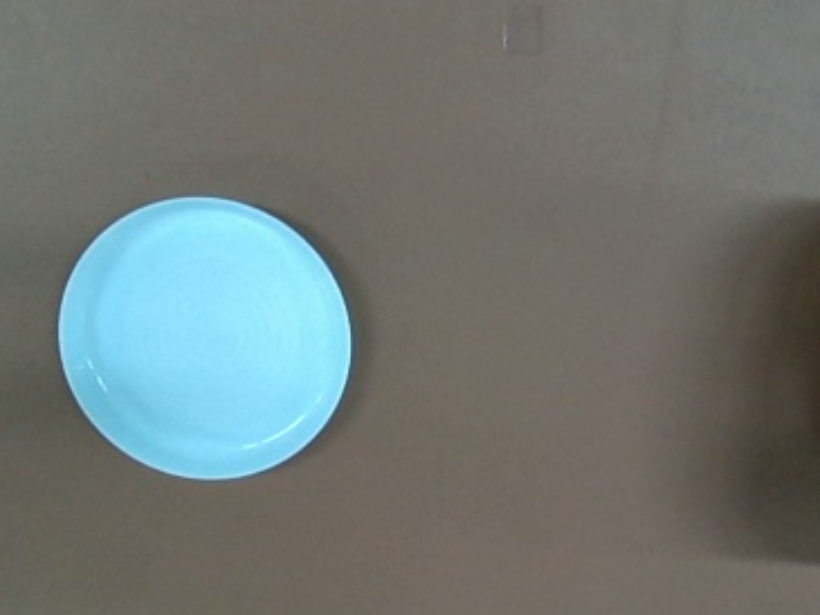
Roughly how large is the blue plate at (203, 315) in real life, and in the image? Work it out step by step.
Physical size ≈ 18.5 cm
Opposite edges: (101, 235), (308, 441)
Size in the image = √((308 − 101)² + (441 − 235)²) = 292 px
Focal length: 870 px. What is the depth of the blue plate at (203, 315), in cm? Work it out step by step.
Depth = focal length × physical size / size in the image = 870 × 18.5 / 292 = 55.1 cm
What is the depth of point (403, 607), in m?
0.617
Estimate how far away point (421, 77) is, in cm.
54.2
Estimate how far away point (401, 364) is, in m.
0.580
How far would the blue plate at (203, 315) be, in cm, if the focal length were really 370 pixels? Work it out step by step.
Depth = focal length × physical size / size in the image = 370 × 18.5 / 292 = 23.4 cm
